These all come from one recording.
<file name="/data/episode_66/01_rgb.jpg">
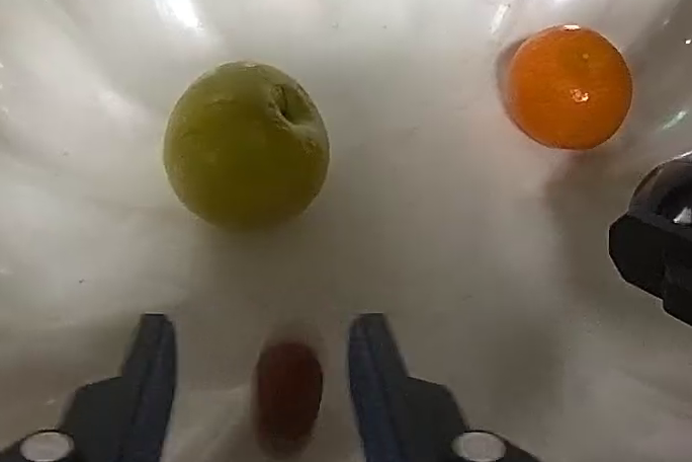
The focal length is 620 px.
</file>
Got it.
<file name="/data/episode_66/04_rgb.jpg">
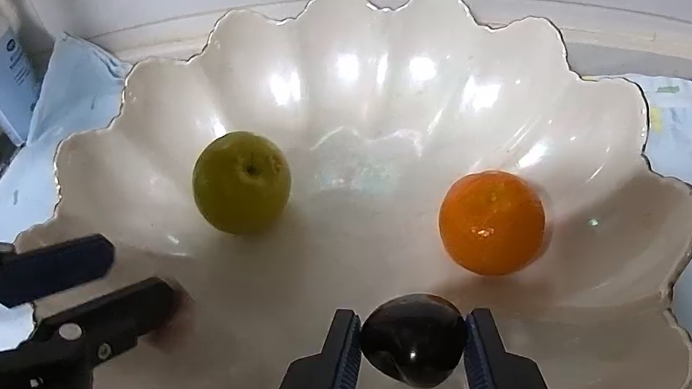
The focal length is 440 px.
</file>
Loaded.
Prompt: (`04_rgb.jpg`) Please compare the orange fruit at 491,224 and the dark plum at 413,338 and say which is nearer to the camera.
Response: Pretty sure it's the dark plum.

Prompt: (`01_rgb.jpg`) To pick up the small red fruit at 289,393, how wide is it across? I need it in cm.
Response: roughly 1.8 cm

